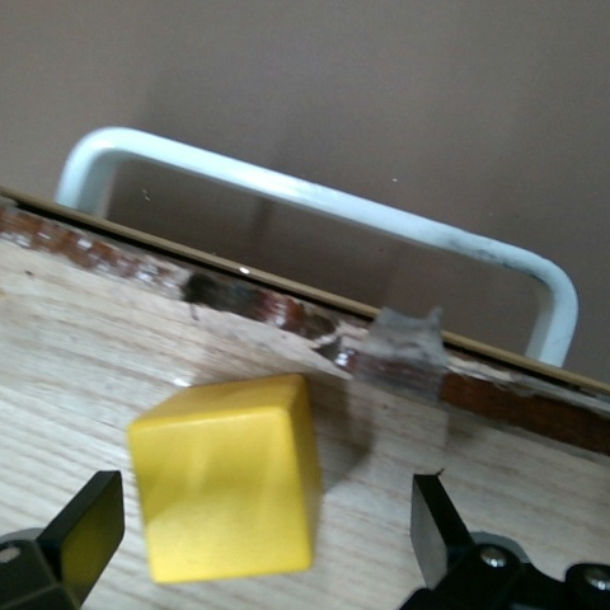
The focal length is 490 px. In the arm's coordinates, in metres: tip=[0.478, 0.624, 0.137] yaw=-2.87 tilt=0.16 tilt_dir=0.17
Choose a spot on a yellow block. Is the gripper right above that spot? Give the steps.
Yellow block: at (226, 475)
Spot straight below the gripper: (271, 485)
Offset right in the picture ≈ -0.007 m
Offset up in the picture ≈ 0.015 m
Picture right, in the arm's axes = (cos(yaw), sin(yaw)) = (cos(-2.87), sin(-2.87)) = (-0.963, -0.268)
Picture up, in the arm's axes = (-sin(yaw), cos(yaw)) = (0.268, -0.963)
Move = offset right × picture right + offset up × picture up = -0.007 × (-0.963, -0.268) + 0.015 × (0.268, -0.963) = (0.011, -0.013) m
New position = tip + move = (0.478, 0.624) + (0.011, -0.013) = (0.489, 0.611) m
Length of the move = √(0.011² + (-0.013)²) = 0.017 m
Lined up (within 0.02 m)? 0.017 < 0.02, so yes
